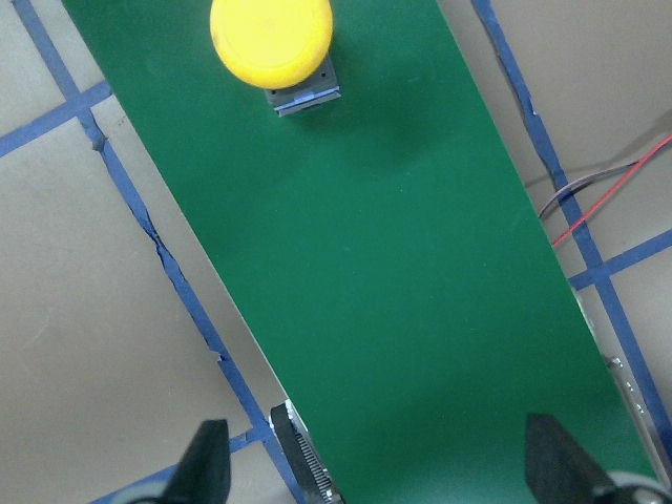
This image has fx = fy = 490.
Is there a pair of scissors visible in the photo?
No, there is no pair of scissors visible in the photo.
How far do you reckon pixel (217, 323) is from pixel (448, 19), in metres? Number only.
0.233
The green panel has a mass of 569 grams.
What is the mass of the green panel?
The mass of the green panel is 569 grams.
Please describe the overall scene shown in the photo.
A green rectangular panel lies diagonally across a pale surface marked with crossing strips of blue tape. A rounded yellow object with a grey base sits near the top of the panel, and a red wire and a greyish wire appear at the right. Dark gripper fingers are visible at the bottom corners.
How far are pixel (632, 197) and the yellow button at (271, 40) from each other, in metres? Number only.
0.246
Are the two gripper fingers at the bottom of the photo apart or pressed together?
The two gripper fingers are apart.
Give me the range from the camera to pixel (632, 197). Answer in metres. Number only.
0.295
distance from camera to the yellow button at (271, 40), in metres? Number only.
0.154
